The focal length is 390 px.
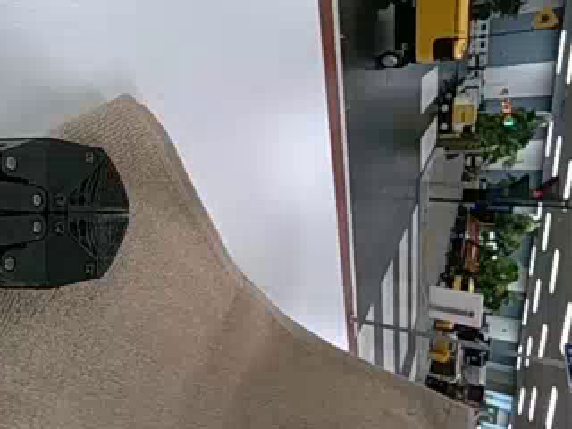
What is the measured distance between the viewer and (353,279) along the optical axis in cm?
354.8

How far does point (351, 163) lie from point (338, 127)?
44.1 centimetres

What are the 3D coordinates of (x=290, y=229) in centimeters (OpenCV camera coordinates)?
(0.4, 1.7, 43.2)

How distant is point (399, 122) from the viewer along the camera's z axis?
5.02 m

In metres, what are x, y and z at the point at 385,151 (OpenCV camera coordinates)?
(1.099, -0.710, 4.415)

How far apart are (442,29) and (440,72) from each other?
541.9 cm

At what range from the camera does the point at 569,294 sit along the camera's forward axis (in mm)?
8442

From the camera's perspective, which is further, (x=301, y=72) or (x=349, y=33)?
(x=349, y=33)

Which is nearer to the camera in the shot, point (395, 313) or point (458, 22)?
point (458, 22)

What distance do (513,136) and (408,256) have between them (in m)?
4.25

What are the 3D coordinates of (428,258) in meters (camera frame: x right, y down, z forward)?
(2.799, 0.869, 7.890)

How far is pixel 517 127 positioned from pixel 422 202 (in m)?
3.44

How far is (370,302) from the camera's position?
4288 millimetres

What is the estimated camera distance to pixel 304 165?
0.44m

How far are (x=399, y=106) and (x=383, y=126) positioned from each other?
86.4cm

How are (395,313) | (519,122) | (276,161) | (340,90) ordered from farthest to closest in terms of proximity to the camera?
(519,122) → (395,313) → (340,90) → (276,161)

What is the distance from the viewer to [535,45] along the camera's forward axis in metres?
12.98

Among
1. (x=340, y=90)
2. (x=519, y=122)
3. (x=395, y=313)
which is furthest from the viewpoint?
(x=519, y=122)

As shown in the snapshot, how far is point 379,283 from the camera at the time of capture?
4575 mm

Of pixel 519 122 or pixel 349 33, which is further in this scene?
pixel 519 122

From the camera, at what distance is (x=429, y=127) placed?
7323mm

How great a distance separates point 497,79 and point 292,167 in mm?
15852

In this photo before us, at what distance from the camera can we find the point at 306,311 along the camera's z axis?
0.48 m
